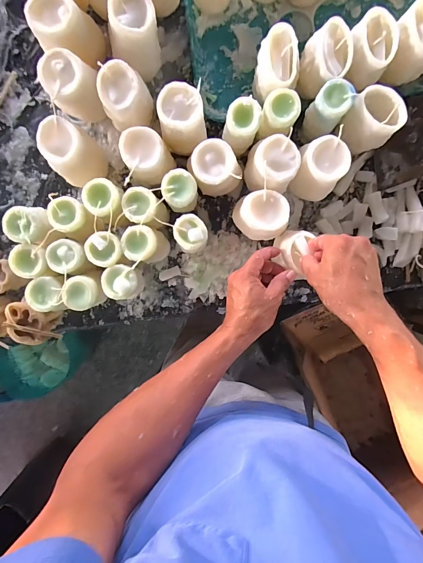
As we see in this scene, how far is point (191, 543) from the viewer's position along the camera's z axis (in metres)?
0.21

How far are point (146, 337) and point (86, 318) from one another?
70.8cm

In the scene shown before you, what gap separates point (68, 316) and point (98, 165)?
0.27 meters

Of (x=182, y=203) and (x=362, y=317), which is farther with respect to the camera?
(x=182, y=203)

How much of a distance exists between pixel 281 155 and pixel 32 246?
375 mm

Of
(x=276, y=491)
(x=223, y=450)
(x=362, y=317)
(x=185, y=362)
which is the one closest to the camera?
(x=276, y=491)

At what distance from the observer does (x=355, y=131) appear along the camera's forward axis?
48.4 cm

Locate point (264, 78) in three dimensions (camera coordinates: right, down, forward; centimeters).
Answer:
(7.7, -29.3, 46.3)

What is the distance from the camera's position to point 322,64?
44.2 centimetres

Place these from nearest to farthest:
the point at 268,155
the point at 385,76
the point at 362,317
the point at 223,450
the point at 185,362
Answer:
the point at 223,450, the point at 362,317, the point at 185,362, the point at 268,155, the point at 385,76

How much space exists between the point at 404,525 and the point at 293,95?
1.607 feet

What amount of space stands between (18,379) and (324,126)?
1.12 metres

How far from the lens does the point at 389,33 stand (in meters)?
0.44

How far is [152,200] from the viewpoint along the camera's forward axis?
17.96 inches

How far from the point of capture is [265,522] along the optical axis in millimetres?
226

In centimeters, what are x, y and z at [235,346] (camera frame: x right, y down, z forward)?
(3.1, 8.5, 41.7)

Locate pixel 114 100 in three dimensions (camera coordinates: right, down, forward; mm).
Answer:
(-131, -247, 436)

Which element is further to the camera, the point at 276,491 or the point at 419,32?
the point at 419,32

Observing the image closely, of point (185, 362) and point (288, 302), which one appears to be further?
point (288, 302)

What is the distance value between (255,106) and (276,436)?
1.370ft

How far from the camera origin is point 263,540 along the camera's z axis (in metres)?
0.22

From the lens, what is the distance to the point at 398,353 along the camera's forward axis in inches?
13.47

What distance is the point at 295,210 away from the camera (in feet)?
1.85
